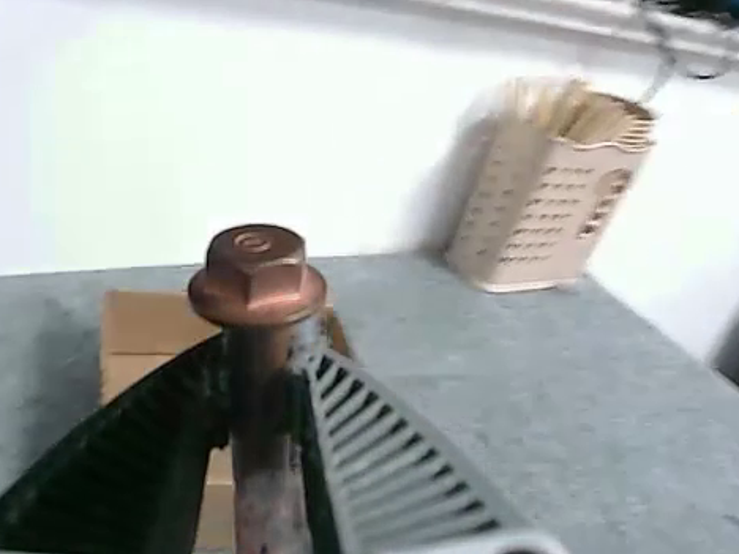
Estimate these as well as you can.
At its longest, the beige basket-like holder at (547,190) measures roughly 21.0 cm.
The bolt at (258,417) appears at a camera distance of 11.4 cm.
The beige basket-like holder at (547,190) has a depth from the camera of 62.8 cm.
